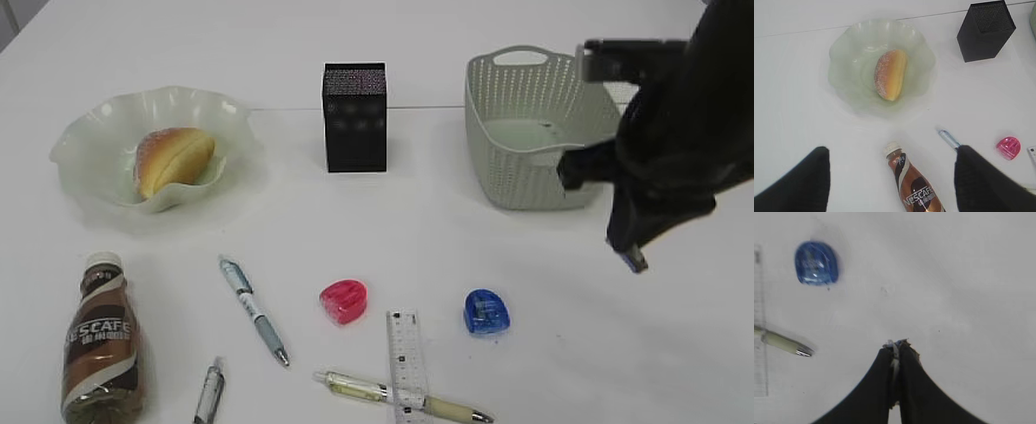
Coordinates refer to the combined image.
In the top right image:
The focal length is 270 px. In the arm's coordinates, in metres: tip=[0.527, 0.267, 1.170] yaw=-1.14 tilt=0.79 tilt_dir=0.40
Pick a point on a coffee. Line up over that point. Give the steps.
Coffee: at (918, 195)
Where the gripper would land: (882, 204)
Gap right in the image ~ 0.059 m
Gap up in the image ~ 0.013 m
Image right, in the arm's axes = (cos(yaw), sin(yaw)) = (cos(-1.14), sin(-1.14)) = (0.418, -0.909)
Image up, in the arm's axes = (-sin(yaw), cos(yaw)) = (0.909, 0.418)
Move = gap right * image right + gap up * image up = 0.059 * (0.418, -0.909) + 0.013 * (0.909, 0.418) = (0.036, -0.048) m
Goal = tip + move = (0.527, 0.267) + (0.036, -0.048) = (0.563, 0.219) m
Length of the move = sqrt(0.036**2 + (-0.048)**2) = 0.060 m
Lined up before the move (within 0.02 m)? 0.060 >= 0.02, so no
